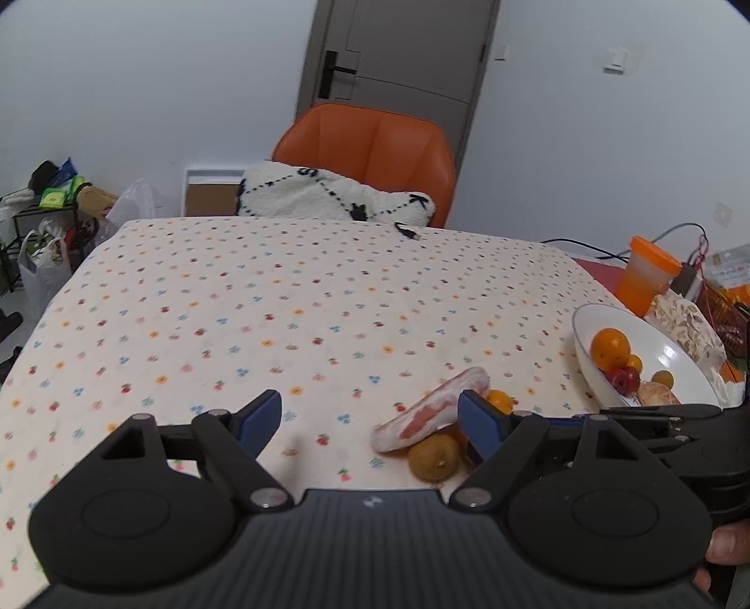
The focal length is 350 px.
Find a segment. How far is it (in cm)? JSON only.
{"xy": [431, 415], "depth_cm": 17.2}
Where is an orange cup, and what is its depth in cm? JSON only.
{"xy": [649, 277], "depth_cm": 41.2}
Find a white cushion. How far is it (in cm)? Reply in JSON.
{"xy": [328, 197], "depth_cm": 77.6}
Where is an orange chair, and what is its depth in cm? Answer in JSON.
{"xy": [375, 145], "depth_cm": 86.7}
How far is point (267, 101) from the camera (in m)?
1.301
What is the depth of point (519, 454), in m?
0.076
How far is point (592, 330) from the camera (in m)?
0.307
